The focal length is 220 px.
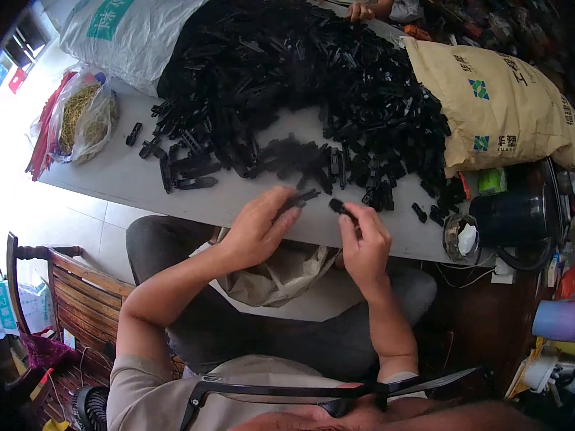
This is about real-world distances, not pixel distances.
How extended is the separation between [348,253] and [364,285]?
6.6cm

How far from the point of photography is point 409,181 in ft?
1.398

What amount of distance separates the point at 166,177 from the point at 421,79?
1.926 ft

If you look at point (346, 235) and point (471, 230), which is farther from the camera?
point (471, 230)

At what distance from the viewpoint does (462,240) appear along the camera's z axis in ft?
1.284

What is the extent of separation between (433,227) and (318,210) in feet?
0.926

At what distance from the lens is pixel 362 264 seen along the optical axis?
313 mm

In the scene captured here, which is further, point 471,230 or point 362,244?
point 471,230

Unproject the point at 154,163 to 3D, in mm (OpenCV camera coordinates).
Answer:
(-244, -95, 344)

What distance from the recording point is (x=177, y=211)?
1.149 feet

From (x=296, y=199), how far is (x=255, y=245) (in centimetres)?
8.6

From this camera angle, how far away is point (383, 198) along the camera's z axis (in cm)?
40.1

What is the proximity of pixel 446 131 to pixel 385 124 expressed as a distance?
0.155 m

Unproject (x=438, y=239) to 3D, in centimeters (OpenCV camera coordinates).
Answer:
(35.1, 5.5, 42.5)

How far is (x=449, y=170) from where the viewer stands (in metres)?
0.404

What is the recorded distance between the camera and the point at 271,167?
384mm

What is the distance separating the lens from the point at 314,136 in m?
0.395

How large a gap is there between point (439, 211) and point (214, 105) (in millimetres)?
532

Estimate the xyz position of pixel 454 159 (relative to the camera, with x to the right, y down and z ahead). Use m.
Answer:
(0.382, -0.131, 0.388)

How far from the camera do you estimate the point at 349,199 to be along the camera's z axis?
0.399m
